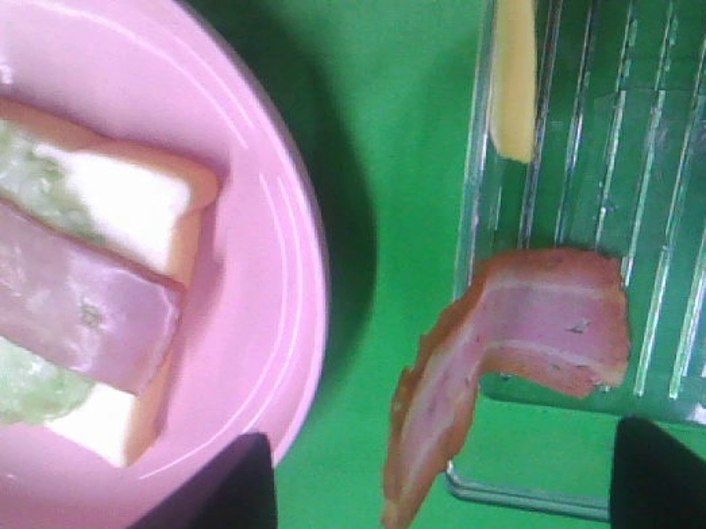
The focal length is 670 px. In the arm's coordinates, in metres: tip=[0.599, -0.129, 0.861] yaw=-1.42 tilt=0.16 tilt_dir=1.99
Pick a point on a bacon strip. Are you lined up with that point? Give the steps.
Bacon strip: pixel (541, 316)
Spot straight below the gripper: (454, 376)
Gap right in the image ≈ 0.021 m
Gap up in the image ≈ -0.012 m, after correcting for the viewing angle (in raw pixels, the point is above the landing spot)
Image right, in the arm's axes = (cos(yaw), sin(yaw)) = (cos(-1.42), sin(-1.42)) = (0.150, -0.989)
Image up, in the arm's axes = (-sin(yaw), cos(yaw)) = (0.989, 0.150)
Move = gap right × image right + gap up × image up = 0.021 × (0.150, -0.989) + (-0.012) × (0.989, 0.150) = (-0.009, -0.023) m
Goal = tip + move = (0.599, -0.129) + (-0.009, -0.023) = (0.590, -0.152) m
Distance to move = √((-0.009)² + (-0.023)²) = 0.025 m
Lined up (within 0.02 m)? 0.025 ≥ 0.02, so no
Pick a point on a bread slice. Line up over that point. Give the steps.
Bread slice: pixel (145, 195)
Spot straight below the gripper: (454, 376)
Gap right in the image ≈ -0.099 m
Gap up in the image ≈ 0.024 m
Image right, in the arm's axes = (cos(yaw), sin(yaw)) = (cos(-1.42), sin(-1.42)) = (0.150, -0.989)
Image up, in the arm's axes = (-sin(yaw), cos(yaw)) = (0.989, 0.150)
Move = gap right × image right + gap up × image up = -0.099 × (0.150, -0.989) + 0.024 × (0.989, 0.150) = (0.009, 0.102) m
Goal = tip + move = (0.599, -0.129) + (0.009, 0.102) = (0.608, -0.027) m
Distance to move = √(0.009² + 0.102²) = 0.102 m
Lined up before the move (within 0.02 m)? 0.102 ≥ 0.02, so no
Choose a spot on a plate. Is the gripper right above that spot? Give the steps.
Plate: pixel (137, 70)
Spot straight below the gripper: (454, 376)
Gap right in the image ≈ -0.108 m
Gap up in the image ≈ 0.057 m
Image right, in the arm's axes = (cos(yaw), sin(yaw)) = (cos(-1.42), sin(-1.42)) = (0.150, -0.989)
Image up, in the arm's axes = (-sin(yaw), cos(yaw)) = (0.989, 0.150)
Move = gap right × image right + gap up × image up = -0.108 × (0.150, -0.989) + 0.057 × (0.989, 0.150) = (0.040, 0.115) m
Goal = tip + move = (0.599, -0.129) + (0.040, 0.115) = (0.639, -0.014) m
Distance to move = √(0.040² + 0.115²) = 0.122 m
Lined up (within 0.02 m)? 0.122 ≥ 0.02, so no
